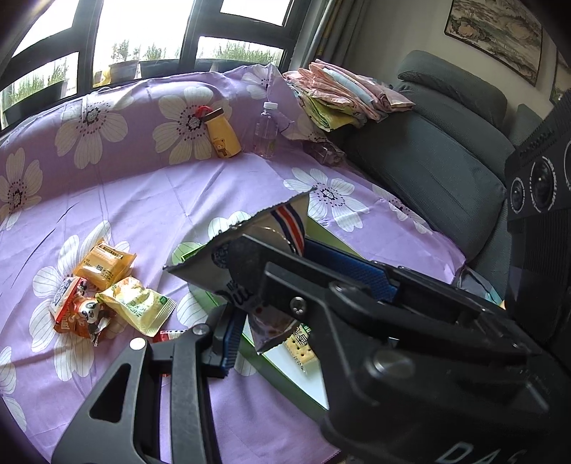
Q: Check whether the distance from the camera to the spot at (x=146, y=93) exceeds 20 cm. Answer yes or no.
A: Yes
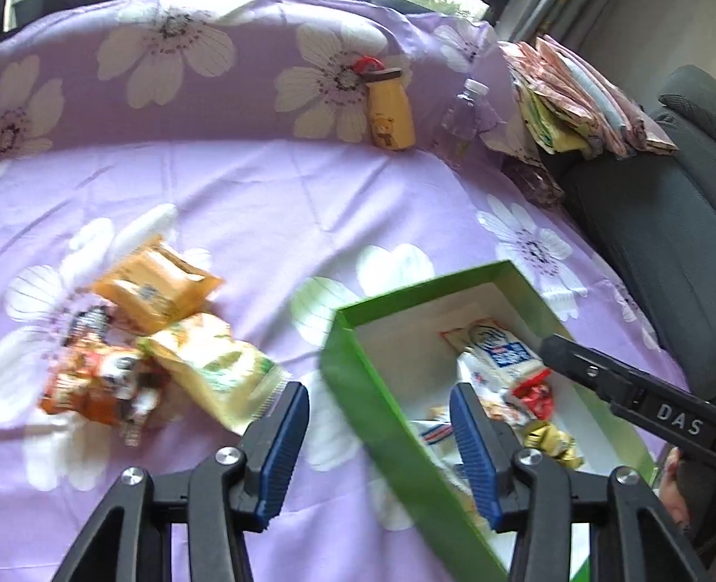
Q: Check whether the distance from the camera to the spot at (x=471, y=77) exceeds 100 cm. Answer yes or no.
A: No
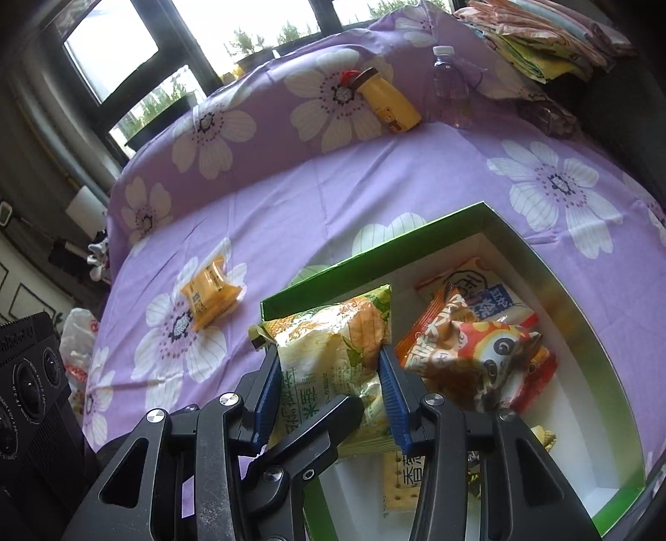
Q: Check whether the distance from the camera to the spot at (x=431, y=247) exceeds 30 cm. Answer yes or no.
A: No
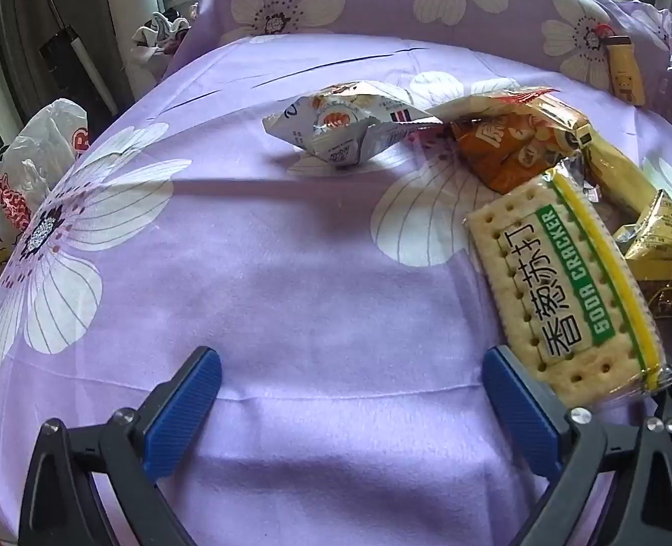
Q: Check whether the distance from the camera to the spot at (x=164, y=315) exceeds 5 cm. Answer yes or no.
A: Yes
